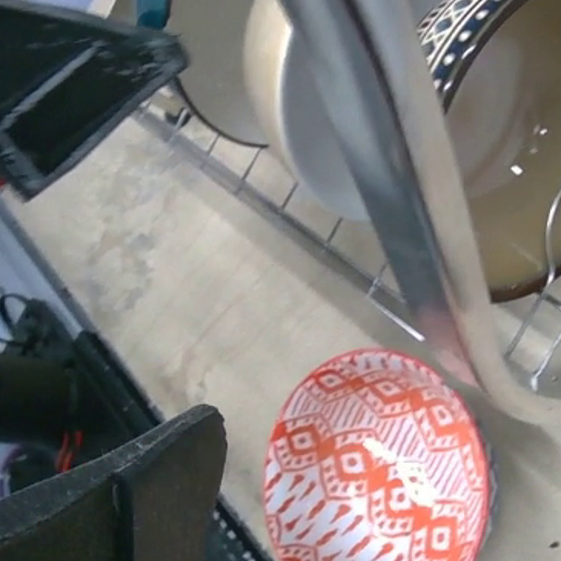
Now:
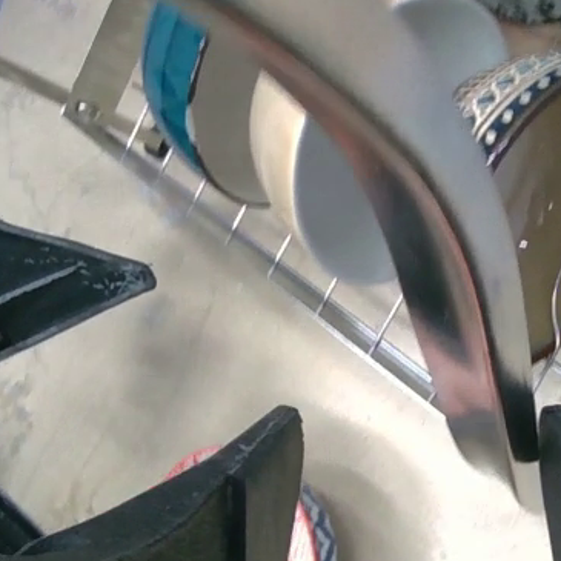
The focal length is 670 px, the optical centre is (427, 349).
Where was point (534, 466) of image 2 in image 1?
moved
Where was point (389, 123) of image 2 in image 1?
moved
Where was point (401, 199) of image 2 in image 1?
moved
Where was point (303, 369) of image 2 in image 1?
hidden
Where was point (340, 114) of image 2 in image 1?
moved
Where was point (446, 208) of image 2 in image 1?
moved
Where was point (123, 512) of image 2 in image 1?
on the gripper
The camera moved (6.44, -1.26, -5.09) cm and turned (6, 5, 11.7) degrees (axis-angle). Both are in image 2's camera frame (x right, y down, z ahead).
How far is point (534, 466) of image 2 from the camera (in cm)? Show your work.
Match in image 1: it moved, so can't triangulate
Depth by eye ≈ 14.9 cm
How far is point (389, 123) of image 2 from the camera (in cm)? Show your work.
Match in image 1: it moved, so can't triangulate
Depth by eye ≈ 8.2 cm
